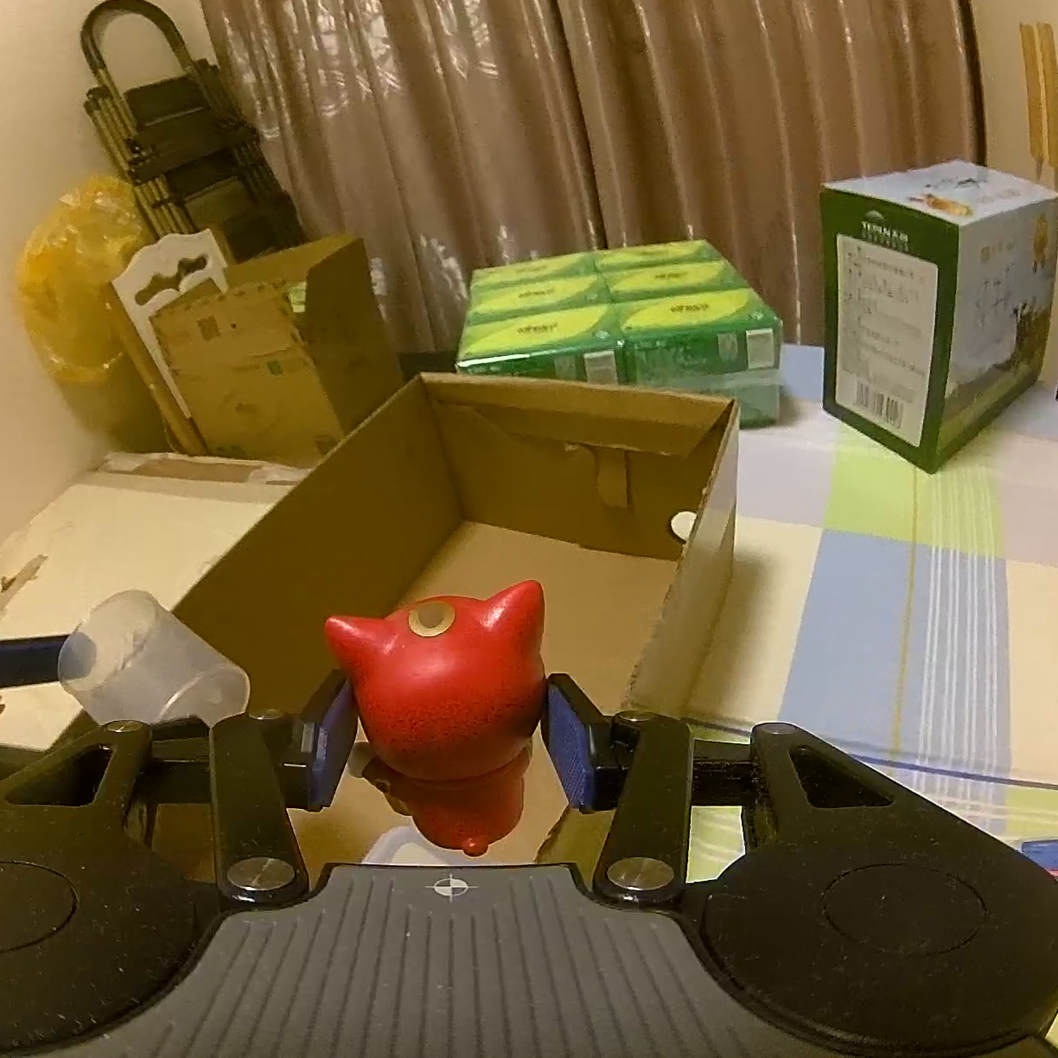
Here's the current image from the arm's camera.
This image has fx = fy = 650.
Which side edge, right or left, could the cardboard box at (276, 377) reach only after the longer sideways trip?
Right
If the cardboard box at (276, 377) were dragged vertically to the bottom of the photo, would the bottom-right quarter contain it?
No
